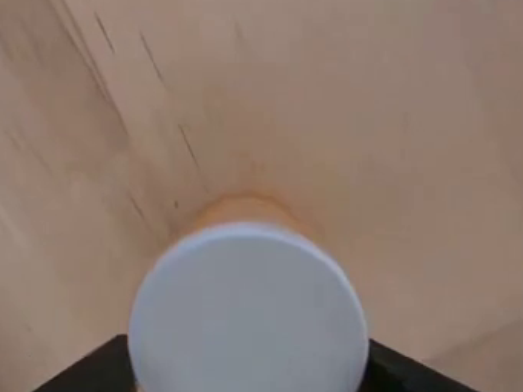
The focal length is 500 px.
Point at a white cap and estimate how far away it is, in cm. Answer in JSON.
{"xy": [249, 339], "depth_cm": 8.6}
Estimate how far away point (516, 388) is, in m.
0.16
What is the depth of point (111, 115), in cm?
14.5
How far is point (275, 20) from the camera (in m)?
0.14
